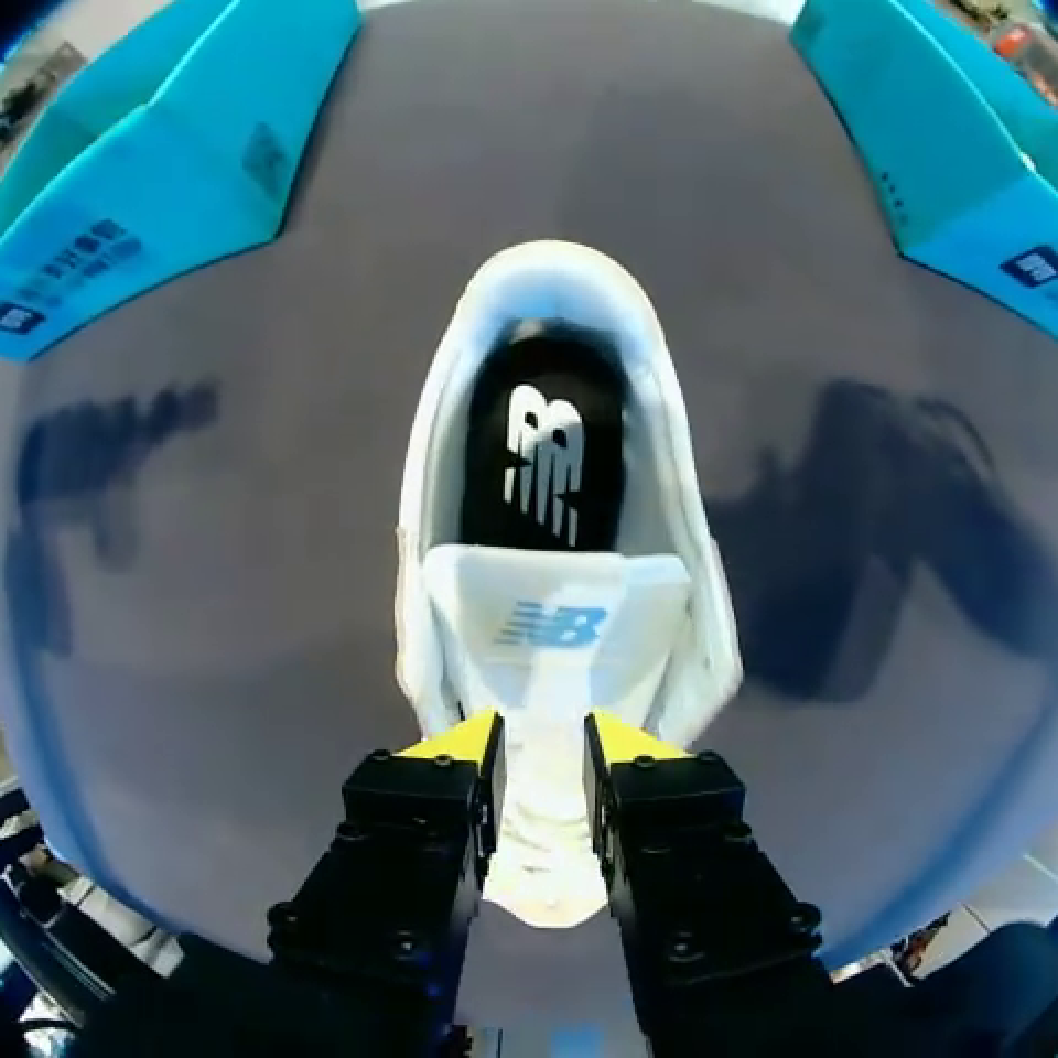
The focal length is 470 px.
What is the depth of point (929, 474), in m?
0.213
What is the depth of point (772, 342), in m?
0.210
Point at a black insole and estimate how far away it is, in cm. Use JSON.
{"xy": [543, 490], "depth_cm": 17.3}
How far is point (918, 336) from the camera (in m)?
0.207
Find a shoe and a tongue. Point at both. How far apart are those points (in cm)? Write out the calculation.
Shoe: at (563, 583), depth: about 11.6 cm
Tongue: at (556, 638), depth: about 12.0 cm
Gap across the image: about 1.5 cm
Depth gap = 12.0 - 11.6 = 0.4 cm
Straight-line distance = sqrt(gap across the image^2 + depth gap^2) = sqrt(1.5^2 + 0.4^2) = 1.6 cm
